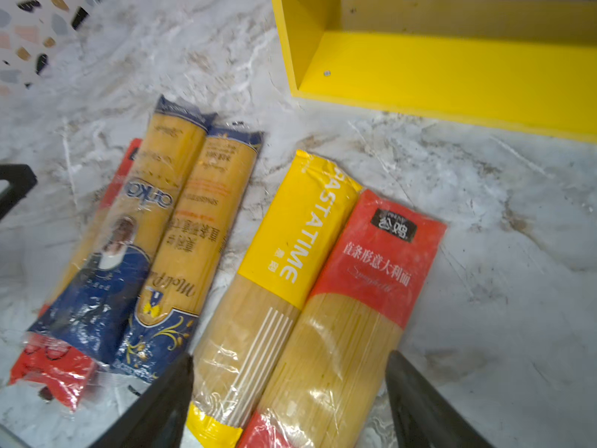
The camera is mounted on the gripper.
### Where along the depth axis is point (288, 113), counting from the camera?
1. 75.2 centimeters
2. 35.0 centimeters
2

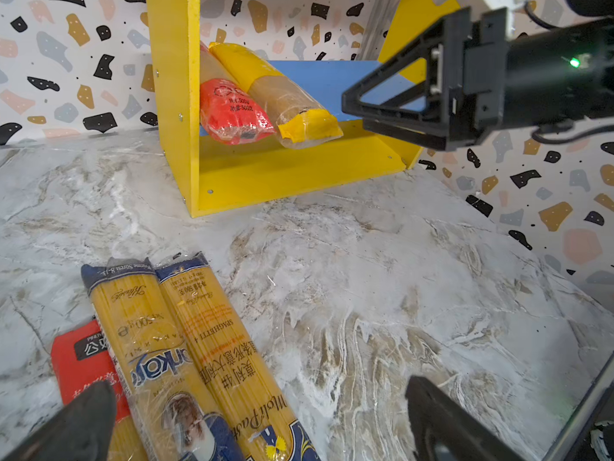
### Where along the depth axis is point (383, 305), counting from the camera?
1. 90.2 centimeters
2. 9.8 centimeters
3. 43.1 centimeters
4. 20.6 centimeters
3

